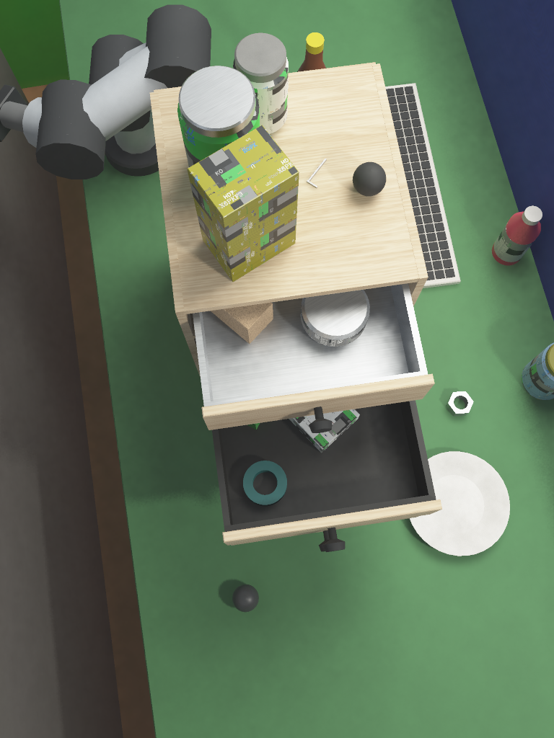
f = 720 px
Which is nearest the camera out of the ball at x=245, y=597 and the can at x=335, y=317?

can

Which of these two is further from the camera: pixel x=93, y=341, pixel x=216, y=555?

pixel x=93, y=341

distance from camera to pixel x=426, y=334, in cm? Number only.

129.8

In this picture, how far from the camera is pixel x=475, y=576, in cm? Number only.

117.9

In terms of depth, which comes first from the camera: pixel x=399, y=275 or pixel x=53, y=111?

pixel x=399, y=275

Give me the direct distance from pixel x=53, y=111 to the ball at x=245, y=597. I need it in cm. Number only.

82.1

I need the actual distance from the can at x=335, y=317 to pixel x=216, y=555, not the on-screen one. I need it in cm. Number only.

51.5

